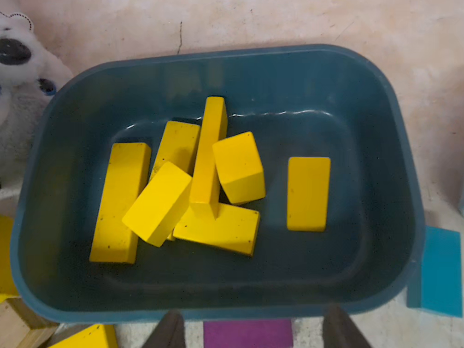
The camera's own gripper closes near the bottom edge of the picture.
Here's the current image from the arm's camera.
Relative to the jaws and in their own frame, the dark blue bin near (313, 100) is 5cm to the right, 1cm up and 19cm forward.
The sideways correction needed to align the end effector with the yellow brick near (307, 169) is 4cm to the right.
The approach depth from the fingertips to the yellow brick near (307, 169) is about 13cm.
